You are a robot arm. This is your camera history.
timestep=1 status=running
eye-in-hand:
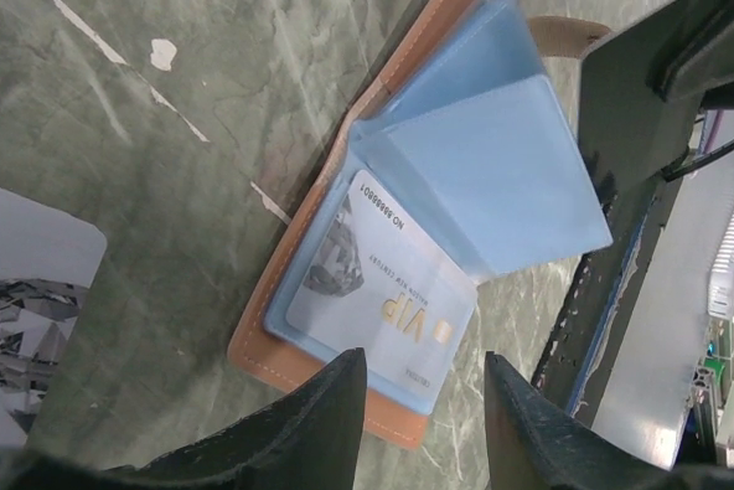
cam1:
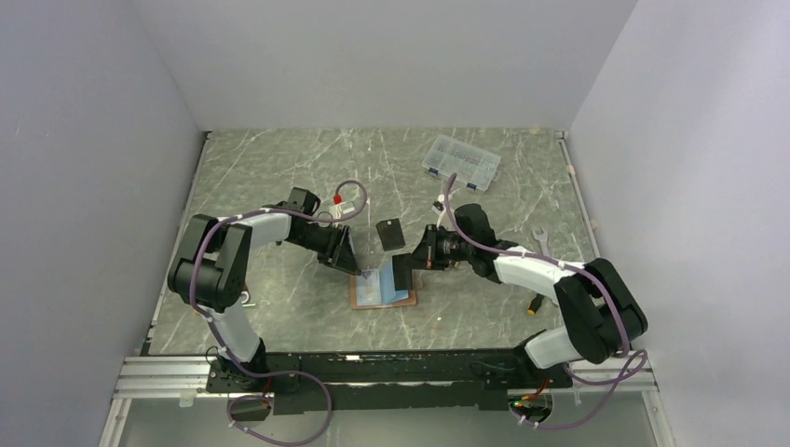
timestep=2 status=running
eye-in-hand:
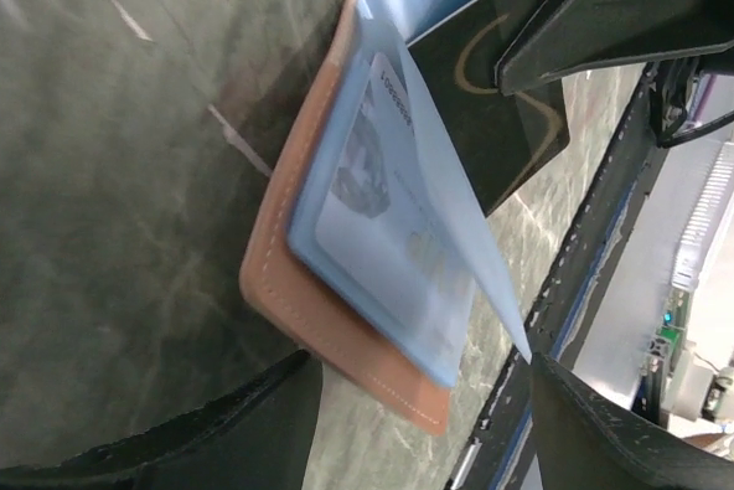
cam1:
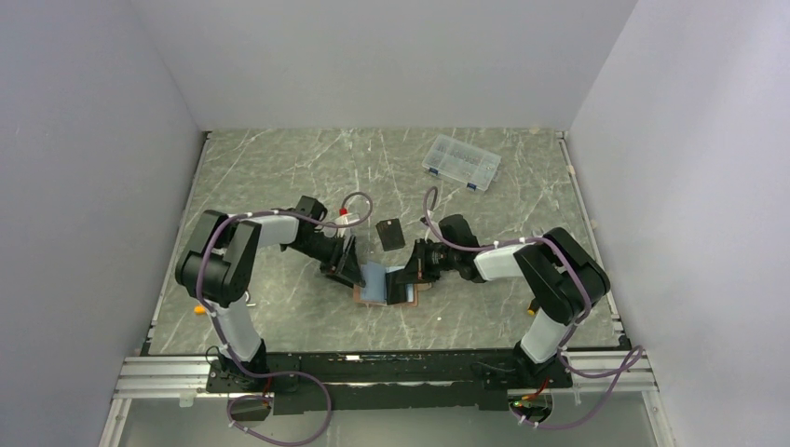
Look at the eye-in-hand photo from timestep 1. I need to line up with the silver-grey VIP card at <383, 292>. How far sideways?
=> Left: 1.6 centimeters.
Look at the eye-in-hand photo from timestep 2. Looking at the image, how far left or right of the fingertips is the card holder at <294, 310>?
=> Left: 2.6 centimeters.
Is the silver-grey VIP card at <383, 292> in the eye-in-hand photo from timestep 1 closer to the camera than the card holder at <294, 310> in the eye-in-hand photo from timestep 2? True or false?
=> False.
